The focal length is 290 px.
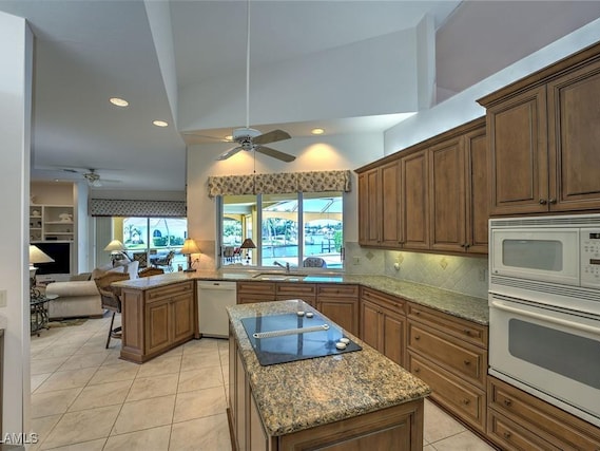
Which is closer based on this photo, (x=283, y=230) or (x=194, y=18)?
(x=194, y=18)

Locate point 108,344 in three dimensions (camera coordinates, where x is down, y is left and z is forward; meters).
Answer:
(1.59, 2.56, 3.86)

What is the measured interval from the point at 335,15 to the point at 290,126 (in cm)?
137

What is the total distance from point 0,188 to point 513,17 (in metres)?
5.09

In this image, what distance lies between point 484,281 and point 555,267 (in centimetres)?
112

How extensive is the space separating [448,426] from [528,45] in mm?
4513

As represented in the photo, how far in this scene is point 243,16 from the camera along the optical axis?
3145mm

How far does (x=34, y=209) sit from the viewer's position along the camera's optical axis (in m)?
7.46

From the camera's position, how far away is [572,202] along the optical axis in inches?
62.1

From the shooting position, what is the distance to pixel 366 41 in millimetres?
3687

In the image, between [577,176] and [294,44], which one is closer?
[577,176]

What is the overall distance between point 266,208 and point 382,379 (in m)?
3.85

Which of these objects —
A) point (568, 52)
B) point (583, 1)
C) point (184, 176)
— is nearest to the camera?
point (568, 52)

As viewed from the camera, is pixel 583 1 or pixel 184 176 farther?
pixel 184 176

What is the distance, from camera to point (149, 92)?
9.80 ft

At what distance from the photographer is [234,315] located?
2.15 m

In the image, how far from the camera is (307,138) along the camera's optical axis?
4.56 m

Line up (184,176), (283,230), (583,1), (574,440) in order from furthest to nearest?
(184,176)
(283,230)
(583,1)
(574,440)

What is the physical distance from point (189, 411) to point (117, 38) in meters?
3.06

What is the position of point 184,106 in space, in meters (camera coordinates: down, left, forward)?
(-1.67, 1.62, 4.03)

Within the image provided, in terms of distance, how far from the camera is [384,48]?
3.64 metres

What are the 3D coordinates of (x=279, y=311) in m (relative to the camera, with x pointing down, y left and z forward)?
(0.67, 0.16, 2.24)

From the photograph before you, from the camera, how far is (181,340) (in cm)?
393
